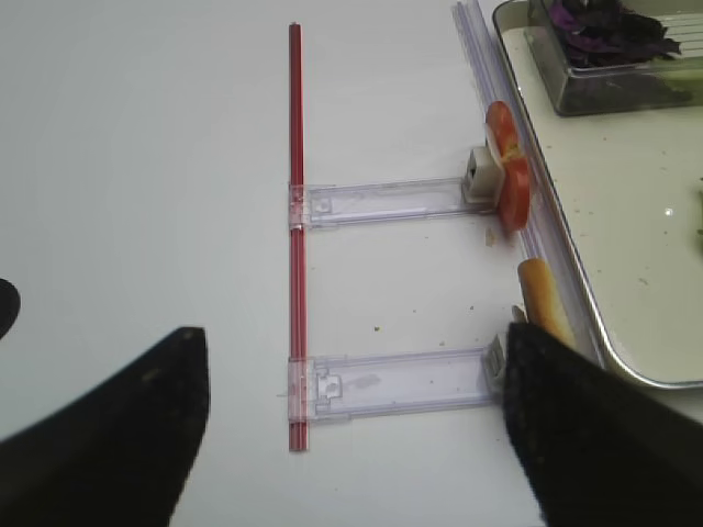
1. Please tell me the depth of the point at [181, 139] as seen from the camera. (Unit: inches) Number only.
17.8
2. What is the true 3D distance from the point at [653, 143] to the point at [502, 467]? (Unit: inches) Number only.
11.0
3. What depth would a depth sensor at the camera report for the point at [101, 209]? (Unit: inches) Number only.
16.4
